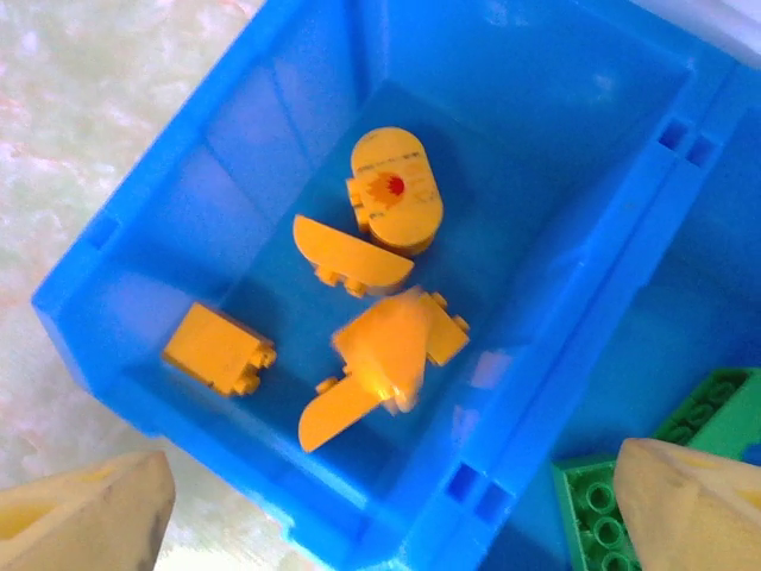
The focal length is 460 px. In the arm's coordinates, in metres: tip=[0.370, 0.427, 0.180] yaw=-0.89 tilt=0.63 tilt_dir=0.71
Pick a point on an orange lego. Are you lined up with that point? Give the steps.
Orange lego: pixel (395, 196)
Going straight down, the gripper lands at: (397, 412)
Gap right in the picture ~ 0.002 m
Gap up in the picture ~ 0.108 m
Picture right, in the arm's axes = (cos(yaw), sin(yaw)) = (cos(-0.89), sin(-0.89)) = (0.629, -0.777)
Picture up, in the arm's axes = (-sin(yaw), cos(yaw)) = (0.777, 0.629)
Move = gap right * picture right + gap up * picture up = 0.002 * (0.629, -0.777) + 0.108 * (0.777, 0.629) = (0.085, 0.066) m
New position = tip + move = (0.370, 0.427) + (0.085, 0.066) = (0.455, 0.493) m
Distance to move = sqrt(0.085**2 + 0.066**2) = 0.108 m
Lined up (within 0.02 m)? 0.108 >= 0.02, so no
